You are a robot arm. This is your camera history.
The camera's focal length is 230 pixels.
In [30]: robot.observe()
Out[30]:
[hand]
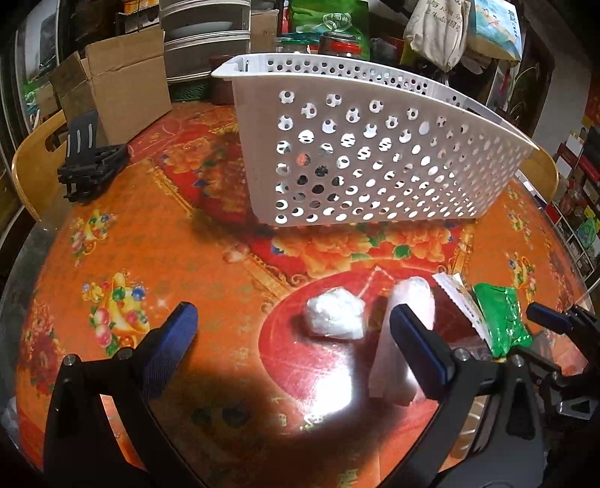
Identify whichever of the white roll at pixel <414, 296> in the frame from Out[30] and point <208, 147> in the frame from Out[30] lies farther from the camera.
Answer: I'd go with point <208, 147> in the frame from Out[30].
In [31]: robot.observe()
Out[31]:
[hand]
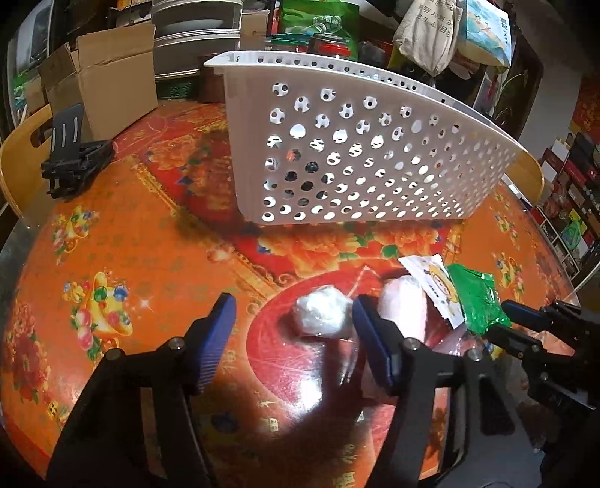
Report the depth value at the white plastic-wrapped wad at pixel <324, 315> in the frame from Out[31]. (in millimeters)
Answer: Maybe 115 millimeters.
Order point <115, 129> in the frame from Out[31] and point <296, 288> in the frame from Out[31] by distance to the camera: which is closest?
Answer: Point <296, 288> in the frame from Out[31], I think.
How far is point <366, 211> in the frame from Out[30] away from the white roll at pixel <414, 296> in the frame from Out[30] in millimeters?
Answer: About 76 millimeters.
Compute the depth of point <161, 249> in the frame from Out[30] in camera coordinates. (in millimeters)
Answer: That's 170 millimeters.
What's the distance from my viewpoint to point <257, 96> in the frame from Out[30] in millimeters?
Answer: Roughly 94 millimeters from the viewpoint.
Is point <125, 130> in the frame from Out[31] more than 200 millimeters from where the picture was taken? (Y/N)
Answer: Y
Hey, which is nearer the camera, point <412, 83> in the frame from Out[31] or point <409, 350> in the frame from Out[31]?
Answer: Point <409, 350> in the frame from Out[31] is nearer.
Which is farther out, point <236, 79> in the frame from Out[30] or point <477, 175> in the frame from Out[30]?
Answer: Probably point <477, 175> in the frame from Out[30].
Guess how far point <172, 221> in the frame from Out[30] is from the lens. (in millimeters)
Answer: The depth is 191 millimeters.
